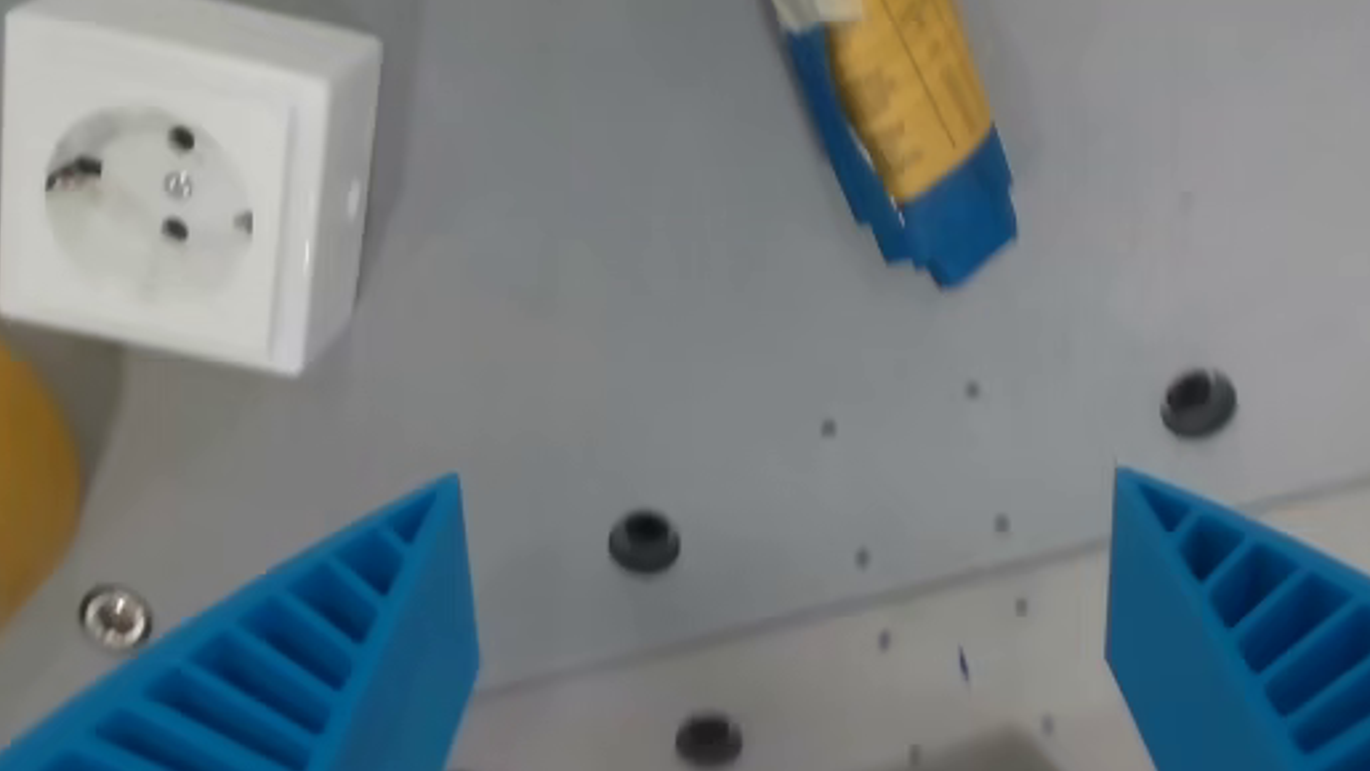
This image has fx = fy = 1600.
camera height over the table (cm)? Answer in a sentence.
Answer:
The camera is at 36.5 cm.
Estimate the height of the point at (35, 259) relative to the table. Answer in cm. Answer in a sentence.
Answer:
It's 4.7 cm up.
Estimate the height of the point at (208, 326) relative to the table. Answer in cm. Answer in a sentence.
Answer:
It's 4.8 cm up.
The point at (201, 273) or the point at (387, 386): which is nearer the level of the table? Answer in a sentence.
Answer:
It's the point at (387, 386).
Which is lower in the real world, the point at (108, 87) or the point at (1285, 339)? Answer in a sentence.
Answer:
It's the point at (1285, 339).
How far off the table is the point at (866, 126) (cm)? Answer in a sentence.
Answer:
Its height is 3.4 cm.
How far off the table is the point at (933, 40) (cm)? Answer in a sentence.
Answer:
It's 2.4 cm up.
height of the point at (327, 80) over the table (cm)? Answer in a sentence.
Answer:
Its height is 4.2 cm.
